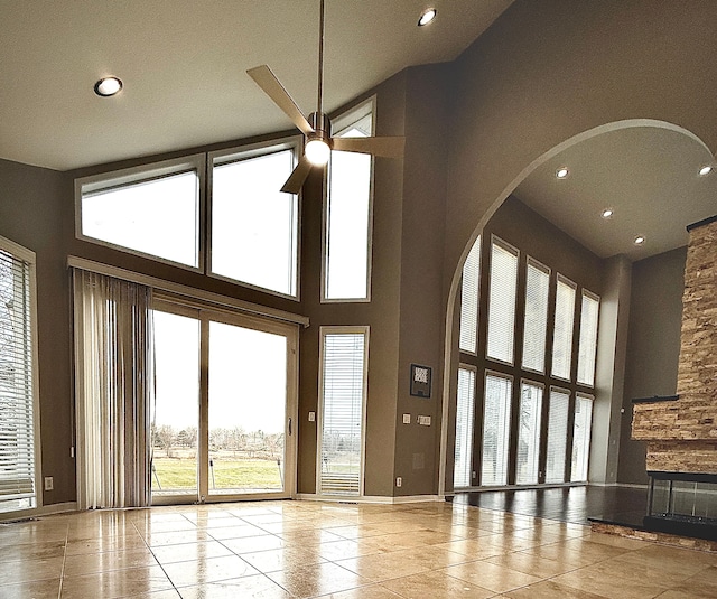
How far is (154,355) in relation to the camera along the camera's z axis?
5387 millimetres

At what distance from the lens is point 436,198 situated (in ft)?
21.9

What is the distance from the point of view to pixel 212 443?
5812 millimetres

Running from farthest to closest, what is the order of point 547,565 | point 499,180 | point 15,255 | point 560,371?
point 560,371
point 499,180
point 15,255
point 547,565

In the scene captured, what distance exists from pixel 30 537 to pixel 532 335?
28.5 ft

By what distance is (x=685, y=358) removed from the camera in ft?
16.8

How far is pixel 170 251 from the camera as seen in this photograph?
5688mm

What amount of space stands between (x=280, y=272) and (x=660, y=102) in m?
4.49

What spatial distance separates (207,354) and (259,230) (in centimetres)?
173

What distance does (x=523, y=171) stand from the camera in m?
5.98

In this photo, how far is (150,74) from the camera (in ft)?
13.6

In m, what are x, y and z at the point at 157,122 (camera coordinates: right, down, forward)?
(-1.92, -1.69, 4.90)

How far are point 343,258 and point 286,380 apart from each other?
1.72m

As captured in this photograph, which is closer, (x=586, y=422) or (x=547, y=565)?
(x=547, y=565)

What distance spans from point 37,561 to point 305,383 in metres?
3.57

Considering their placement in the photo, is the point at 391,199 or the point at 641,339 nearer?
the point at 391,199

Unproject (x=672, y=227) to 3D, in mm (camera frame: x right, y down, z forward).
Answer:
(6381, -1456, 10422)

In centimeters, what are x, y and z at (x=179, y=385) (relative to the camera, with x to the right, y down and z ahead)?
(-196, 94, 562)

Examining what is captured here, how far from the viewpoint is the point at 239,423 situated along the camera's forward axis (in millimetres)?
6059

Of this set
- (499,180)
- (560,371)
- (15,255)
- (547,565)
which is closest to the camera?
(547,565)

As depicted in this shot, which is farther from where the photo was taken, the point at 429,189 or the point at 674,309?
the point at 674,309

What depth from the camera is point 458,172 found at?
264 inches

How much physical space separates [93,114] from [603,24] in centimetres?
498
